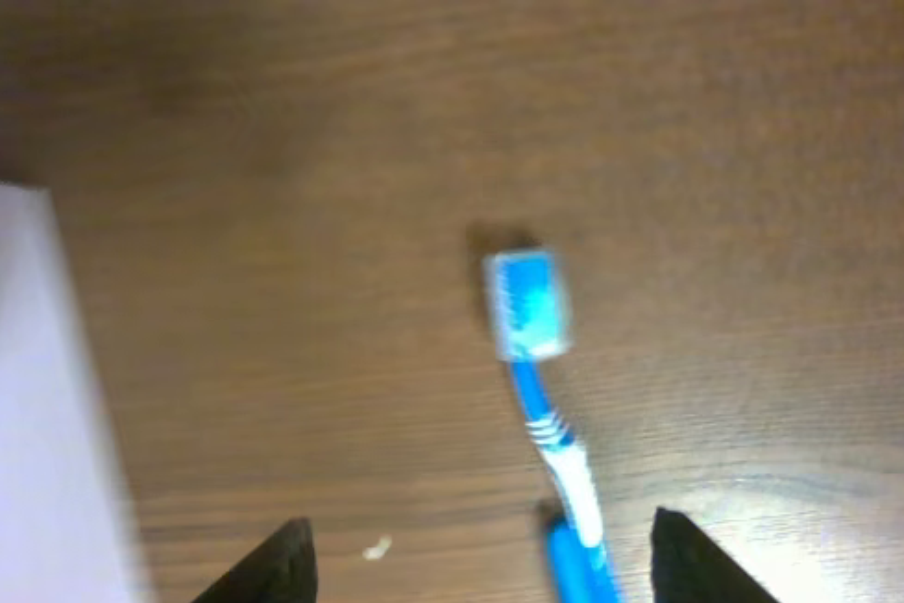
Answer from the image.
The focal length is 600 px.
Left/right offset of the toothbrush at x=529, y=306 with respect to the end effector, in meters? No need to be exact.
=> 0.02 meters to the right
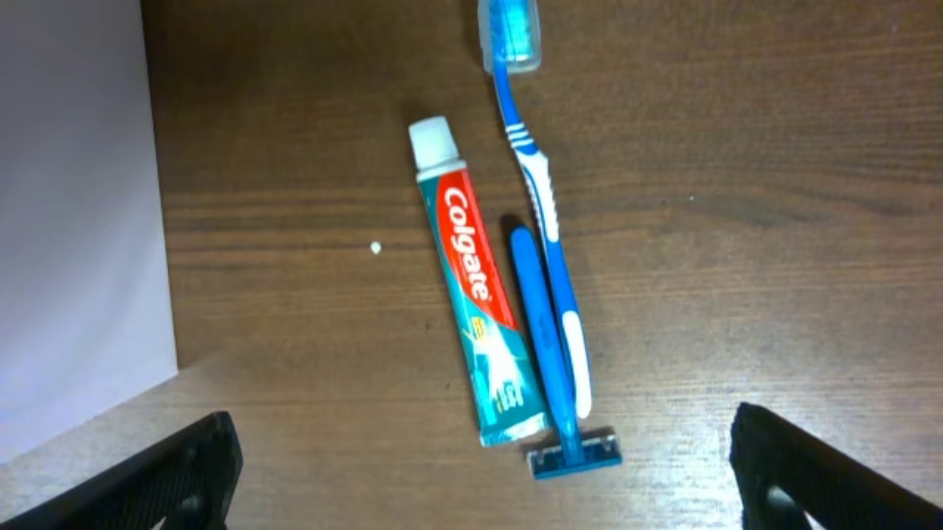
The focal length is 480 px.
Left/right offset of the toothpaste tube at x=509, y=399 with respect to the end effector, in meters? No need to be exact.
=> 0.02 meters to the right
